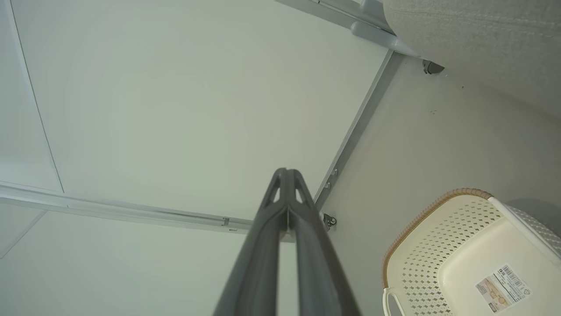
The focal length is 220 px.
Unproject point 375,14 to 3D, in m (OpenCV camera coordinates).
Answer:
(0.293, -0.443, 0.649)

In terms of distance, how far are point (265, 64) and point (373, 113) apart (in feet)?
1.530

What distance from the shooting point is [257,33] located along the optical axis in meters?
0.671

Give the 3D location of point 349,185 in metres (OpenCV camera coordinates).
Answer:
(0.300, 0.121, 0.926)

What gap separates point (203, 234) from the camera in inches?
37.29

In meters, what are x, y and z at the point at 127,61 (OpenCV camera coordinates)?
(-0.495, -0.312, 0.680)

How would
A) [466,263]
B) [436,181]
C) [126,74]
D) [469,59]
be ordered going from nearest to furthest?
[469,59]
[466,263]
[436,181]
[126,74]

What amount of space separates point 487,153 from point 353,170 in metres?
0.497

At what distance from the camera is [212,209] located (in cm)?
105.9

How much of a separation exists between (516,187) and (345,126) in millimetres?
550

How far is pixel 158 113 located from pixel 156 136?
0.098 meters

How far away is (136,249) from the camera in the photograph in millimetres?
834

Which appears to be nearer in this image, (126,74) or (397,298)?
(397,298)

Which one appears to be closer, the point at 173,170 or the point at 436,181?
the point at 436,181

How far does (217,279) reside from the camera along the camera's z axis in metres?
0.811

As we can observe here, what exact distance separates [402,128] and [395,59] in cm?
26.6

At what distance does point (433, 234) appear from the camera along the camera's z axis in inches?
16.69

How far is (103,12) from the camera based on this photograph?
1.973 feet

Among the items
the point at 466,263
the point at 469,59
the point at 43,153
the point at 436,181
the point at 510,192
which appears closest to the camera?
the point at 469,59

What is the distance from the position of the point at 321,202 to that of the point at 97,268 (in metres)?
0.968

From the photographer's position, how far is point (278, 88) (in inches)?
30.31

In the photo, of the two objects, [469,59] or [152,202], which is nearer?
[469,59]

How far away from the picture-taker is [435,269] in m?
0.467
